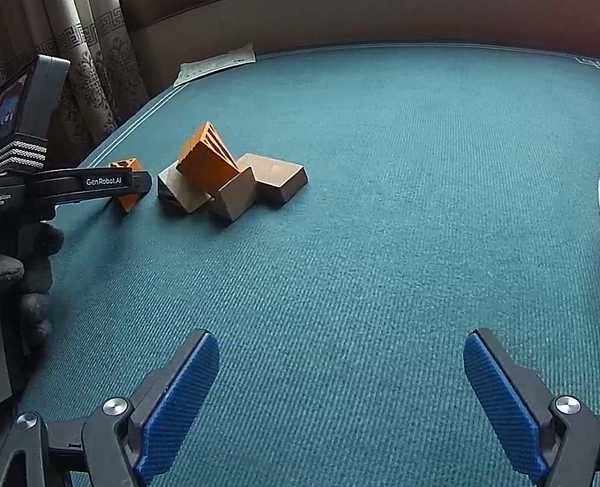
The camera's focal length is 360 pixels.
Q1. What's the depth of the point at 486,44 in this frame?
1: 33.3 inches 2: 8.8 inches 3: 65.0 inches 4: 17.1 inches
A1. 4

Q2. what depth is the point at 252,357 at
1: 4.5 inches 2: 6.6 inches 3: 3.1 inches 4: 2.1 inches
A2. 2

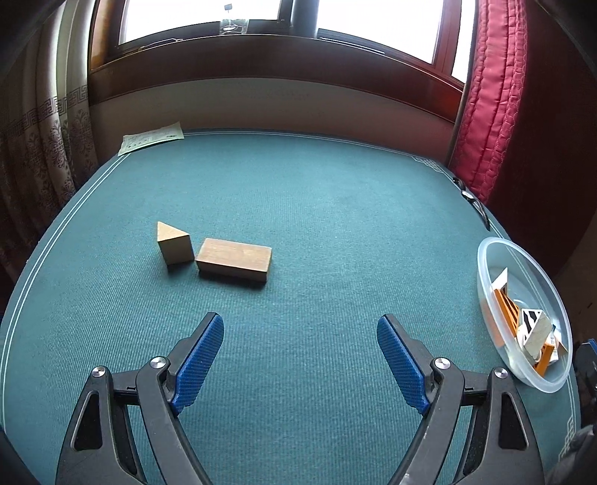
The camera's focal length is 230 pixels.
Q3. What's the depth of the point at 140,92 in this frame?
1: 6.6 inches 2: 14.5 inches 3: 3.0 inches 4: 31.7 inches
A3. 2

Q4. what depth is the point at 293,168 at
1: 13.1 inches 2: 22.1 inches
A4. 1

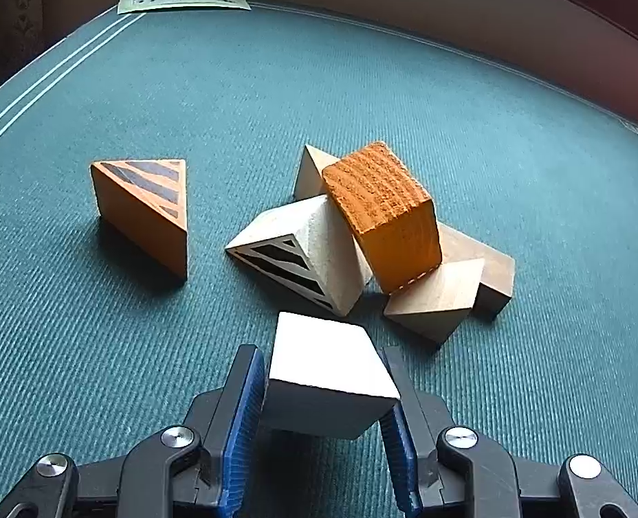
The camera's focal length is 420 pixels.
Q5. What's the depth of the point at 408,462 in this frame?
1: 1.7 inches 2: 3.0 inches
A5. 2

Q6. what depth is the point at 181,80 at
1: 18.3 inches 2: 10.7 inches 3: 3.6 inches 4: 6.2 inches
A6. 2

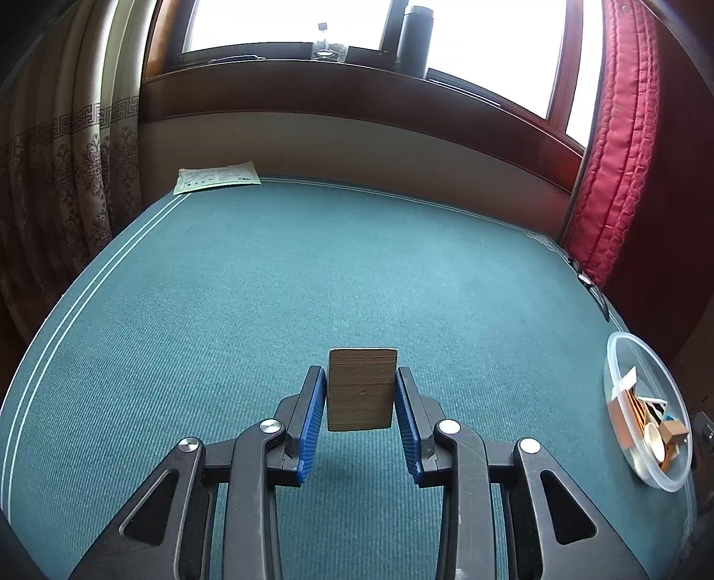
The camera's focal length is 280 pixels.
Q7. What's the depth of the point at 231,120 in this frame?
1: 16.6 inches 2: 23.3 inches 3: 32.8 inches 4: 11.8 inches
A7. 1

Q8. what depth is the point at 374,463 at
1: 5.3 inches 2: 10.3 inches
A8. 1

